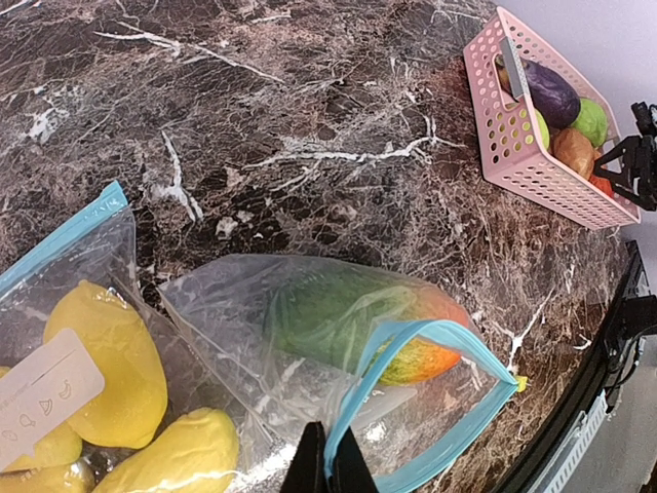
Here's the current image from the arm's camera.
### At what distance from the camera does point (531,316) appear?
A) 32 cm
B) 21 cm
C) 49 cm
A)

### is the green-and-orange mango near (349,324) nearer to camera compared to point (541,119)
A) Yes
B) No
A)

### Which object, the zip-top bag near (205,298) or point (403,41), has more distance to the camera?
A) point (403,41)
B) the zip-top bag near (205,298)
A)

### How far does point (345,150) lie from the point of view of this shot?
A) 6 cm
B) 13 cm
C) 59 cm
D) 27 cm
D)

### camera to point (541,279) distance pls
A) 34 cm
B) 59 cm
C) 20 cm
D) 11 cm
A)

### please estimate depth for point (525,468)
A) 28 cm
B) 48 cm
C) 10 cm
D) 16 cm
A)

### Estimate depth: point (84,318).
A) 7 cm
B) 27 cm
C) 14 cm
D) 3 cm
C)

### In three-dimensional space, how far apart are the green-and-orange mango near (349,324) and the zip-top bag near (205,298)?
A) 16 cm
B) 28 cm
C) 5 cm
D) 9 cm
D)

